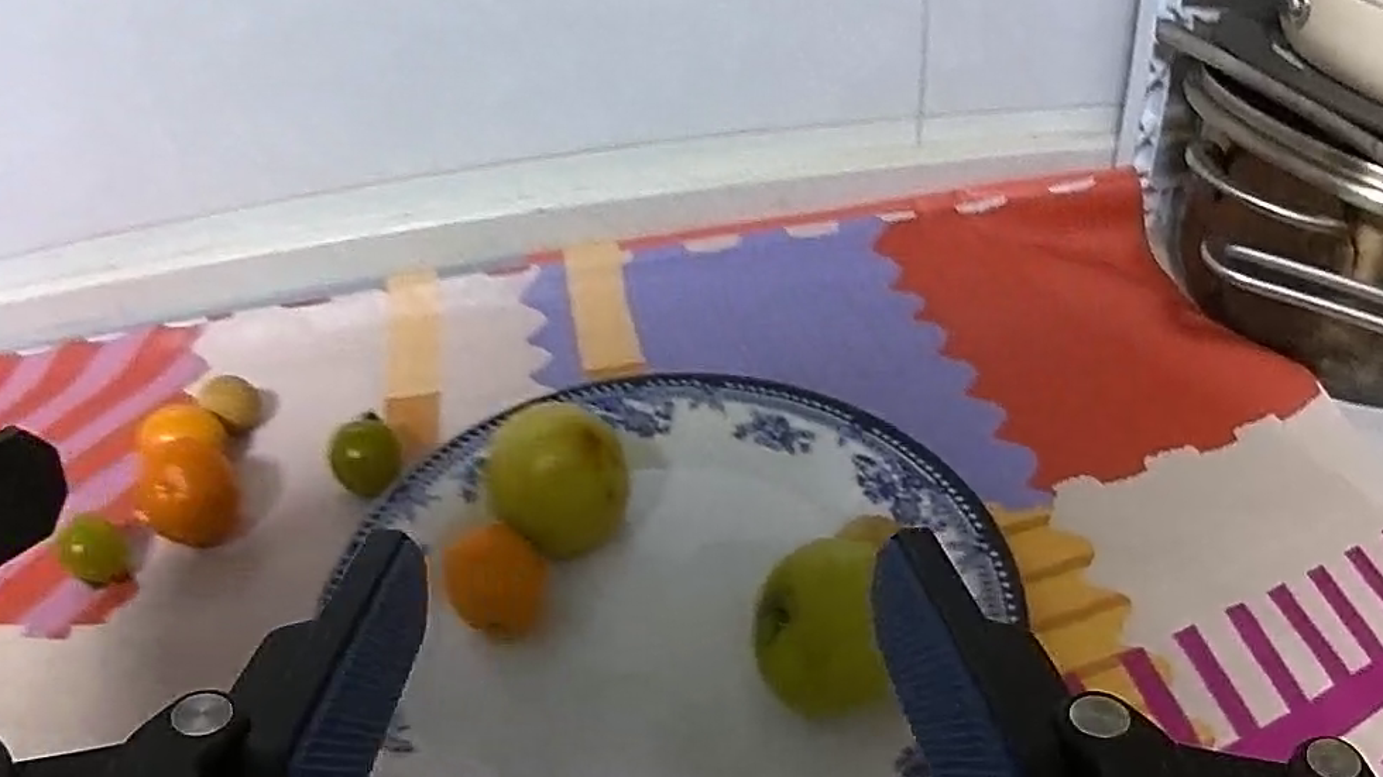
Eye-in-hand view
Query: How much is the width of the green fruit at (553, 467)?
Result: 0.050 m, roughly.
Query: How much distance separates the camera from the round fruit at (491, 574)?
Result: The depth is 0.248 m.
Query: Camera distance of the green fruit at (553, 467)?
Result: Depth: 0.265 m.
